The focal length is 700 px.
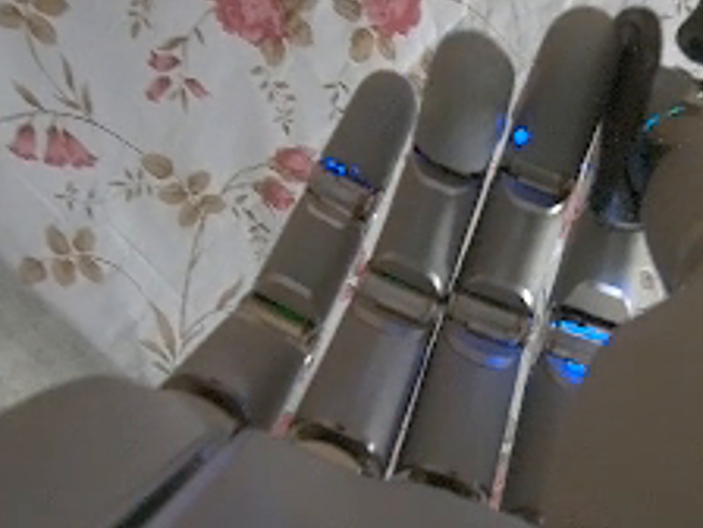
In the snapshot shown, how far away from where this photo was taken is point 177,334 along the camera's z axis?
651mm

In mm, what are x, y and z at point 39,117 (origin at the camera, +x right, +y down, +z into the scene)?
(-233, -101, 601)

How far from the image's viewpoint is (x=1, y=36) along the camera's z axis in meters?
0.585

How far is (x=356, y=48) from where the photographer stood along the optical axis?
0.580 meters

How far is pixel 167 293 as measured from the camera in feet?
2.110

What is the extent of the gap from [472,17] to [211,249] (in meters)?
0.283

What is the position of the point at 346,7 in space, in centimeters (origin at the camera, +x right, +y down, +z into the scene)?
(0.2, -18.3, 57.3)

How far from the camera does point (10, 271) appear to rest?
0.630 meters

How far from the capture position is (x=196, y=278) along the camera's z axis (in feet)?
2.098

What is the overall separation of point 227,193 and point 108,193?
9.3cm

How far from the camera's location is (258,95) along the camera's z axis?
0.595m

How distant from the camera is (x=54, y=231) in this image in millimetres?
620

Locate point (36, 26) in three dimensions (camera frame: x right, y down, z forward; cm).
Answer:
(-22.7, -16.0, 58.5)

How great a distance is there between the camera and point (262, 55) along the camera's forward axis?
0.586m
